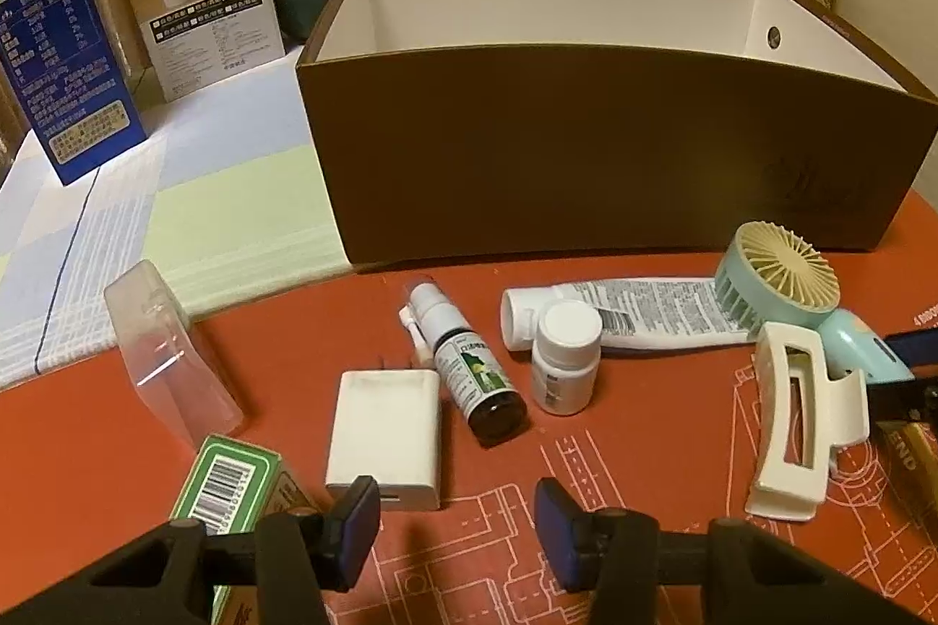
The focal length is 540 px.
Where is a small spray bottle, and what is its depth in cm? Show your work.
Position in the image: (491, 405)
Opposite edges: (440, 376), (488, 346)
Size in pixels = sqrt((488 - 440)^2 + (376 - 346)^2) = 57 px
Real size: about 2.3 cm
Depth = focal length * real size / size in pixels = 540 * 2.3 / 57 = 21.8 cm
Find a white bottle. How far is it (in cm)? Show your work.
Position in the image: (567, 344)
Opposite edges: (531, 355), (600, 359)
Size in pixels = sqrt((600 - 531)^2 + (359 - 355)^2) = 69 px
Real size: about 2.7 cm
Depth = focal length * real size / size in pixels = 540 * 2.7 / 69 = 21.1 cm
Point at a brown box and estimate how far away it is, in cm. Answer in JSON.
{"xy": [499, 96], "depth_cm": 20.1}
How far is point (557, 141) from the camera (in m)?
0.220
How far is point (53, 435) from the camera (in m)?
0.232
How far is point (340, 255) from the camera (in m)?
0.290
